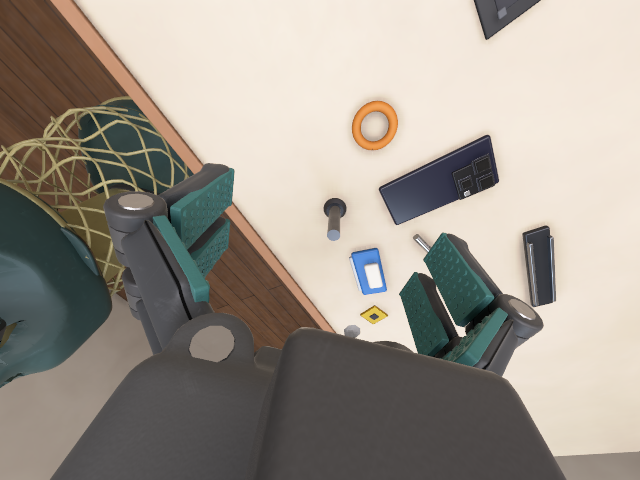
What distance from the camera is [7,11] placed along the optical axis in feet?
2.944

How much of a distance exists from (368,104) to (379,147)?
55 millimetres

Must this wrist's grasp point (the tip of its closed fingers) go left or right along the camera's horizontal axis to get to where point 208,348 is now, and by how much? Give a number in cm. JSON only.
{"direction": "left", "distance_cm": 2.6}

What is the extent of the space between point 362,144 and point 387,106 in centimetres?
5.2

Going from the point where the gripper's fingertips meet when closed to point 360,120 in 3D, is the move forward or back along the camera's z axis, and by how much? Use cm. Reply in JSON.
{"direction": "forward", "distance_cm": 17.0}

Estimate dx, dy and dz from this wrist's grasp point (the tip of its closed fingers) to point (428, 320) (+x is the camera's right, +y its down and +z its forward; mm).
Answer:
(50, 41, -16)

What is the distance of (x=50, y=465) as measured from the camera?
4.058 ft

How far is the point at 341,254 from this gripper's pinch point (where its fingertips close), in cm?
30.8

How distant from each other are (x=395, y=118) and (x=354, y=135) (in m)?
0.054

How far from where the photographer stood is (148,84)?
0.311 metres

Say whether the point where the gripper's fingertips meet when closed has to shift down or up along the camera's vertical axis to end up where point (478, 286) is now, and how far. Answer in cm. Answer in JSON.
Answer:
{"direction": "down", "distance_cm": 1.9}

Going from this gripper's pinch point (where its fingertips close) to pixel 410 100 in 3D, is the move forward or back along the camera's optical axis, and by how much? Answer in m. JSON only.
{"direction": "forward", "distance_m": 0.163}

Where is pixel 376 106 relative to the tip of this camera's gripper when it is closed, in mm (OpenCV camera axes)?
(65, -166, 159)

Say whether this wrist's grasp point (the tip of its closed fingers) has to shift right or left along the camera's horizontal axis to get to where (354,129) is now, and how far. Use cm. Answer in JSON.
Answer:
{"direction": "right", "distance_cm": 4.0}

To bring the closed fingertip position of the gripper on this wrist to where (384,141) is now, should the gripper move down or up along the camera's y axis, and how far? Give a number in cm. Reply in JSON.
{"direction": "up", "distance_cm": 13.2}

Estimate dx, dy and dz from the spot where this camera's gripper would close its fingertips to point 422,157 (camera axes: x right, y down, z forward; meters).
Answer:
(0.140, -0.117, 0.199)

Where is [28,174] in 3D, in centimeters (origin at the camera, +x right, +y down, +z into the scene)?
(-156.8, -35.2, 127.6)

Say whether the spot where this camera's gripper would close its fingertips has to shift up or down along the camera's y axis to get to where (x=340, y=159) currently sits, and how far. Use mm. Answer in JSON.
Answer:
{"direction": "up", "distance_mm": 117}

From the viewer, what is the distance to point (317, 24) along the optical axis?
0.265 metres

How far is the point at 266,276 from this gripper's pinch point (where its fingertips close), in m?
1.490
